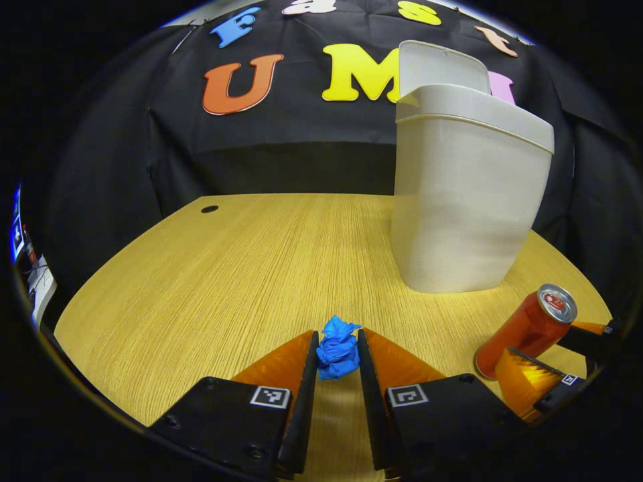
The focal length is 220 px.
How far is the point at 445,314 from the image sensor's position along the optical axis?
234 millimetres

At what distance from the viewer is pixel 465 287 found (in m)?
0.262

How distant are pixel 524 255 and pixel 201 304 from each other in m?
0.665

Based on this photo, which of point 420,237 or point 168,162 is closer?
point 420,237

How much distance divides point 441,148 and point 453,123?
3.5cm

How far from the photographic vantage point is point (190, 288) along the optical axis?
29.3cm

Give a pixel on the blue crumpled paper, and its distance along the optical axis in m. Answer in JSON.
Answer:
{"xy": [337, 348], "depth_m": 0.118}

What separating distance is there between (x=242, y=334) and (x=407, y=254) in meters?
0.247

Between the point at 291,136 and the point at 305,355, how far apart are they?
2.306 ft

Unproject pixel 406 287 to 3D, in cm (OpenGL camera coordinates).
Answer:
(12.4, -7.8, -29.2)

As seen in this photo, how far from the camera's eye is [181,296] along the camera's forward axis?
0.906 feet

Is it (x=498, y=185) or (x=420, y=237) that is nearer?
(x=498, y=185)

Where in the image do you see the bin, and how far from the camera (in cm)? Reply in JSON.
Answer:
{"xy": [469, 195], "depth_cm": 18.6}

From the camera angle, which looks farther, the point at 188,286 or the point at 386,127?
the point at 386,127

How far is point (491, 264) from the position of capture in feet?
0.759

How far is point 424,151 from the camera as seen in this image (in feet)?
0.632

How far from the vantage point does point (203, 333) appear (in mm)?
218

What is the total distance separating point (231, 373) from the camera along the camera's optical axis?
0.172m

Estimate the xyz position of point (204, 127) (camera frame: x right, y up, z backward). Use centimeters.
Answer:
(-44.0, 46.8, -59.7)

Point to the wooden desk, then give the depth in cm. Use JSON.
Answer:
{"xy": [234, 280], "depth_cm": 31.4}
